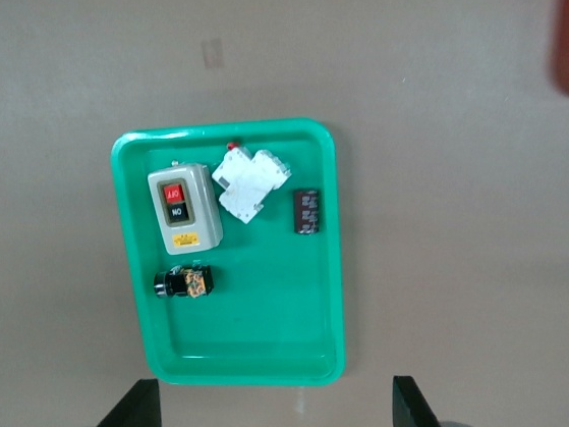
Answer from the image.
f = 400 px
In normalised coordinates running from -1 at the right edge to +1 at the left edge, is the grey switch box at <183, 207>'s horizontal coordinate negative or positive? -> Positive
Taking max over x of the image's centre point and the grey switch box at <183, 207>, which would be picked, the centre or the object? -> The centre
